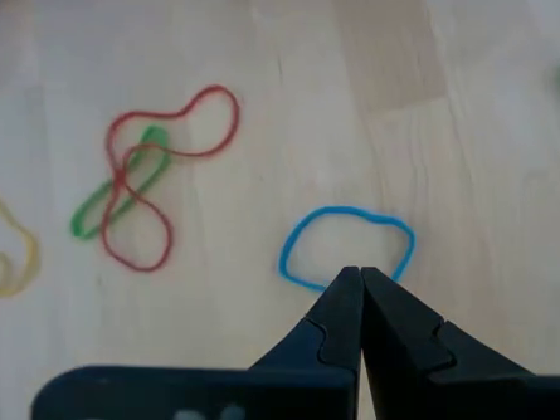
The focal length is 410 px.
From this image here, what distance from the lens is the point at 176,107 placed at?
23.9cm

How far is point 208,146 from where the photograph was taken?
230 millimetres

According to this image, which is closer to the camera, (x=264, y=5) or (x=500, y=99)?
(x=500, y=99)

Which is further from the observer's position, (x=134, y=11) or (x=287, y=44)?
(x=134, y=11)

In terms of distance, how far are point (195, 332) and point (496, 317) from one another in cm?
14.9

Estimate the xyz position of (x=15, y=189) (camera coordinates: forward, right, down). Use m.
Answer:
(0.258, -0.160, -0.013)

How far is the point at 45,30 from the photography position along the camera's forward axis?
27.0 centimetres

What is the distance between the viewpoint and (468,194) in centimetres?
19.2

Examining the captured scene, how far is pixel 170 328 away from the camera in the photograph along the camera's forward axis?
220mm

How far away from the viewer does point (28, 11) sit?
276mm

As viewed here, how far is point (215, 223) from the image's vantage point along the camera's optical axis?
0.22 m

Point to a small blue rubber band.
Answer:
(346, 248)

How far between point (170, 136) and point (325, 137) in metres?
0.09

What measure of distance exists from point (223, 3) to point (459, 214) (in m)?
0.18

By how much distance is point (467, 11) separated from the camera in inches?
8.05

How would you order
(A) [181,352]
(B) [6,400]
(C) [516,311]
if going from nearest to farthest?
(C) [516,311] → (A) [181,352] → (B) [6,400]

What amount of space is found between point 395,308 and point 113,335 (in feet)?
0.64

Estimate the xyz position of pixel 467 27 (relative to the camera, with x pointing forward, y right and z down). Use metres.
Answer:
(0.203, 0.097, -0.094)
